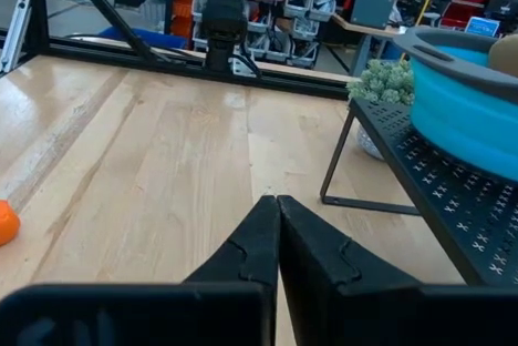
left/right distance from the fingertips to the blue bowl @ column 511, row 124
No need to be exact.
Right 17 cm

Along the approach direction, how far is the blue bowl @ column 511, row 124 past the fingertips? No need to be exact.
12 cm

